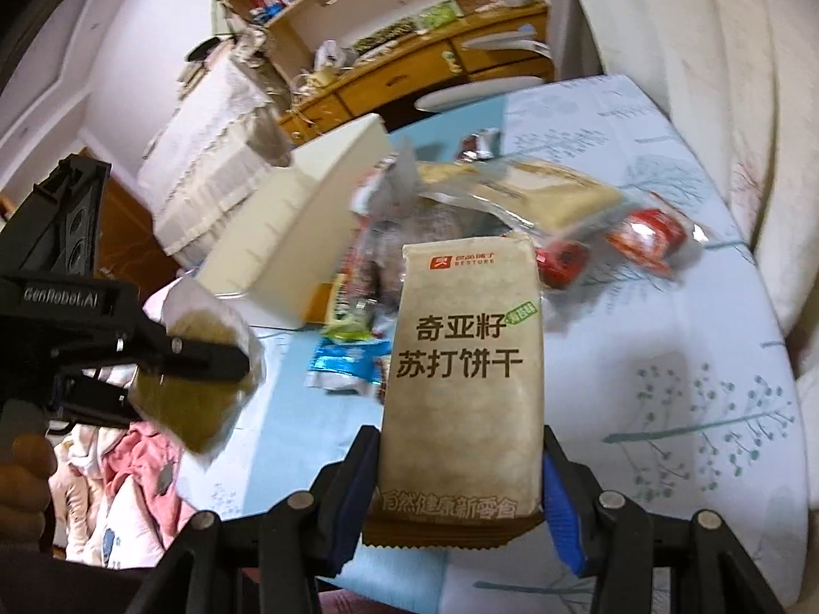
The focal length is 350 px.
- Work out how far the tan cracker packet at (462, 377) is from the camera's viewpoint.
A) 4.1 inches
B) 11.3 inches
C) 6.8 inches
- A) 4.1 inches
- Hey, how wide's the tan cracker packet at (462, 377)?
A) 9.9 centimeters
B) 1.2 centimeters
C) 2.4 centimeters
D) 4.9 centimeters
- D) 4.9 centimeters
